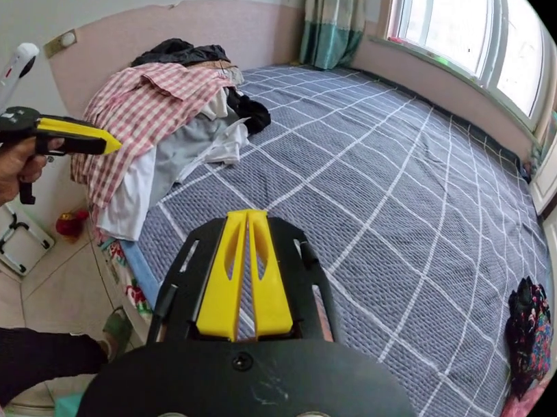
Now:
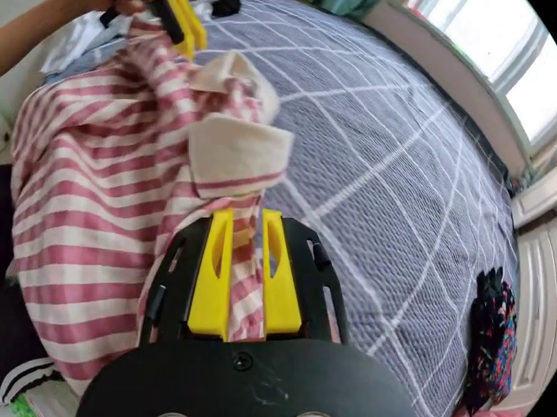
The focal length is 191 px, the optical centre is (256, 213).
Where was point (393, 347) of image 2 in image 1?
[447, 386]
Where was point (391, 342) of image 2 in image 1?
[446, 383]
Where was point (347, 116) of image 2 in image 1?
[396, 230]
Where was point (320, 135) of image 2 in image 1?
[385, 266]
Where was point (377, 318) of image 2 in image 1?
[436, 374]
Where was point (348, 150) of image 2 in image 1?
[404, 268]
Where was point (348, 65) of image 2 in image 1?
[375, 153]
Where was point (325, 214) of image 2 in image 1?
[400, 331]
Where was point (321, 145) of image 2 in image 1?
[388, 277]
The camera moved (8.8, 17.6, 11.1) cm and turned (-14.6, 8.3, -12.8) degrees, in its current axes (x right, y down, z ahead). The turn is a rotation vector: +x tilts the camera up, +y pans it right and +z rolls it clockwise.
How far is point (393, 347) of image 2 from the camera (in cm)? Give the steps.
Same point in image 1: (447, 386)
Lens distortion: too large to triangulate
Depth: about 16.3 cm
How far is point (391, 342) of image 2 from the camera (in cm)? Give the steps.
Same point in image 1: (446, 383)
Lens distortion: too large to triangulate
Depth: about 16.5 cm
